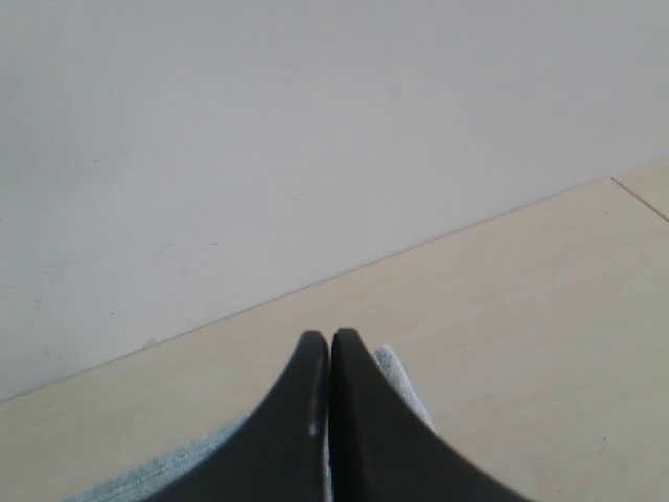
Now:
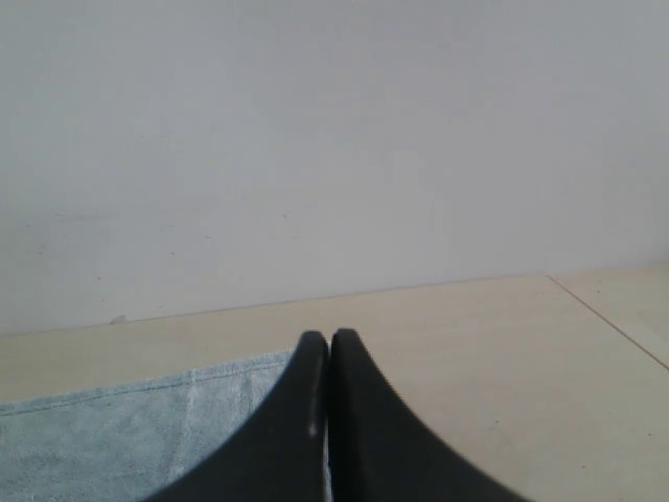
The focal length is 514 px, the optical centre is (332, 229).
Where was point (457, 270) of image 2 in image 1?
[505, 200]
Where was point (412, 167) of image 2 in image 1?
[434, 106]
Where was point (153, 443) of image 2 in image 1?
out of view
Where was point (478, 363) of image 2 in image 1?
[559, 345]
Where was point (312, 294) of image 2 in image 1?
[345, 266]
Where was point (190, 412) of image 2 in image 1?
hidden
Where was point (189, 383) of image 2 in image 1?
hidden
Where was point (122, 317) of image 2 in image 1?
[152, 339]
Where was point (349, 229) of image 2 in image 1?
[372, 193]
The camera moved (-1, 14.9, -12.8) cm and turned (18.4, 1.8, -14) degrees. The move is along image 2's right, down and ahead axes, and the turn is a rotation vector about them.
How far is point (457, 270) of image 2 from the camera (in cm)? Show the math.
Same point in image 1: (505, 200)
Lens distortion: small
With the camera's turn undone = (505, 200) rotated by (-18.4, -1.8, 14) degrees = (476, 410)
Disparity in y = 410 − 270 = 140 px
Pixels from centre = 410 − 229 = 181 px
Depth = (focal length × move down − pixels from centre × move ahead) / disparity = (514 × 14.9 − 181 × (-12.8)) / 140 = (7658.6 − (-2316.8)) / 140 = 9975.4 / 140 = 71.3 cm
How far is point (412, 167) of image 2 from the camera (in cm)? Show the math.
Same point in image 1: (434, 106)
Lens distortion: small
With the camera's turn undone = (434, 106) rotated by (-18.4, -1.8, 14) degrees = (422, 298)
Disparity in y = 298 − 167 = 131 px
Pixels from centre = 298 − 229 = 69 px
Depth = (focal length × move down − pixels from centre × move ahead) / disparity = (514 × 14.9 − 69 × (-12.8)) / 131 = (7658.6 − (-883.2)) / 131 = 8541.8 / 131 = 65.2 cm
